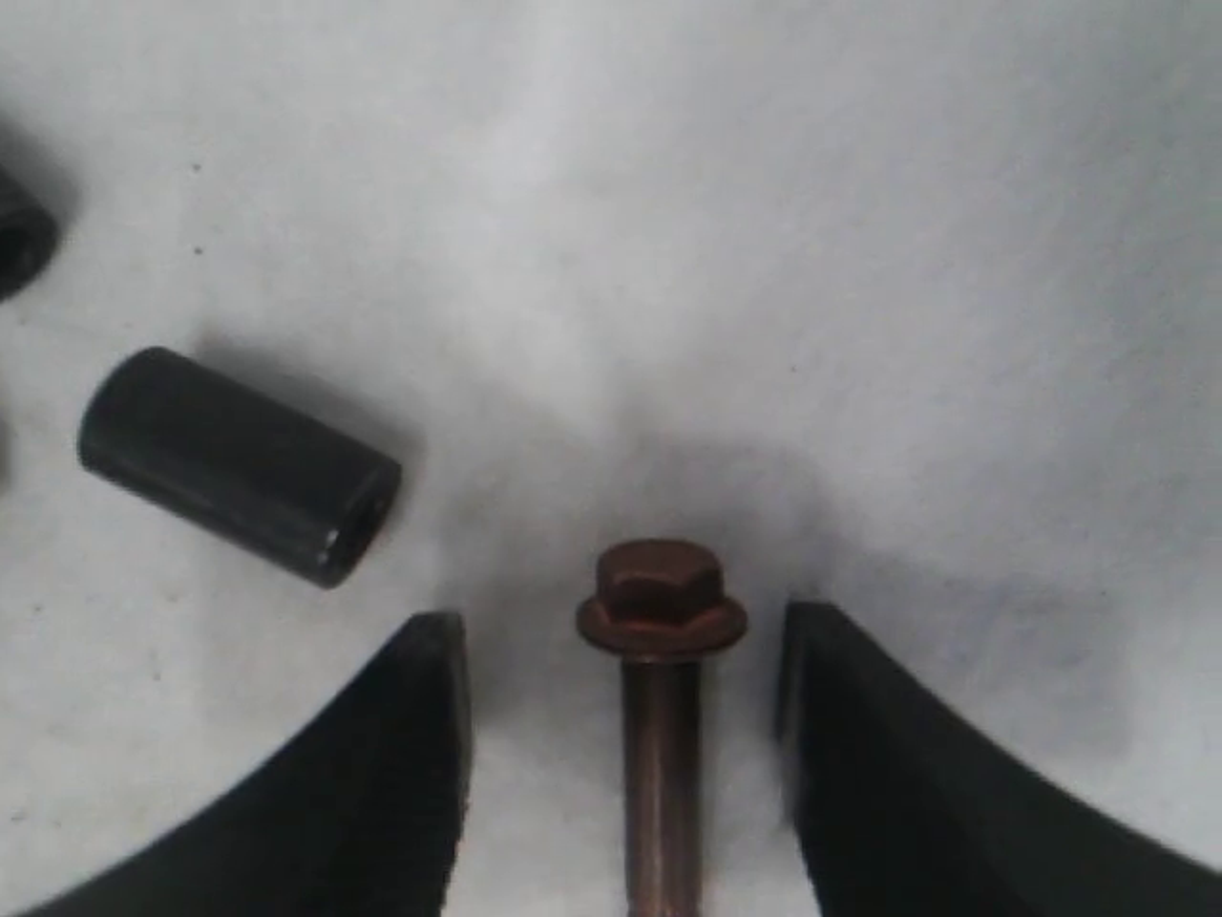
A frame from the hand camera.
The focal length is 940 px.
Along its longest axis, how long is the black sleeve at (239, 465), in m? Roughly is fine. It's 0.04 m long.
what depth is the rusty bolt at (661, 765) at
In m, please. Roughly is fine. Roughly 0.12 m.
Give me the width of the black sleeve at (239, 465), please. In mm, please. About 17 mm, judging by the image.
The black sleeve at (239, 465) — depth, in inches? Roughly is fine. Close to 4 in.
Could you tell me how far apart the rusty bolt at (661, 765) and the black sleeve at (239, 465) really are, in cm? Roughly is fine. Straight line: 6 cm.
